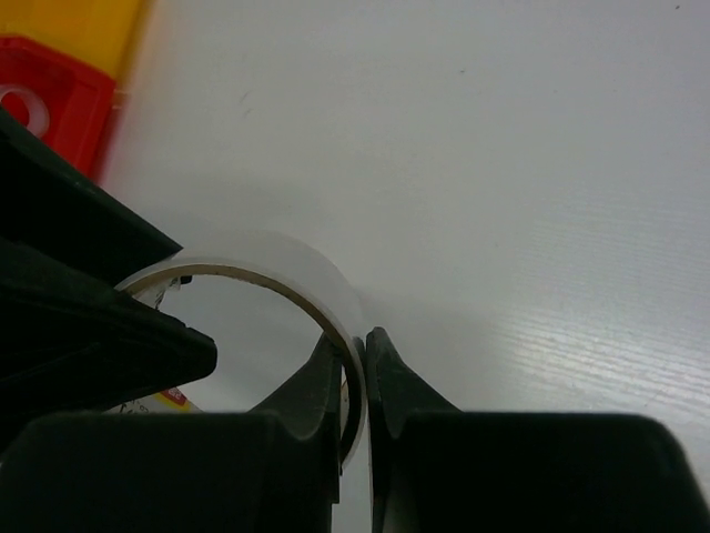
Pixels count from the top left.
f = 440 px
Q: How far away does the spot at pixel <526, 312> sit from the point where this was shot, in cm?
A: The depth is 27.8 centimetres.
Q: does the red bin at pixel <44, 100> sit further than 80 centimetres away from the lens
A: nope
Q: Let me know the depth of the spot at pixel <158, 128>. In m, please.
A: The camera is 0.384 metres from the spot at pixel <158, 128>.
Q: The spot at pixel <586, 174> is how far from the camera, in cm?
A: The depth is 28.2 centimetres.
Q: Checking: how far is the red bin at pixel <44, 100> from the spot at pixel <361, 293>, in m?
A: Best guess: 0.347 metres.
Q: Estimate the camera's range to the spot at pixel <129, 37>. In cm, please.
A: Maybe 39.2 centimetres.
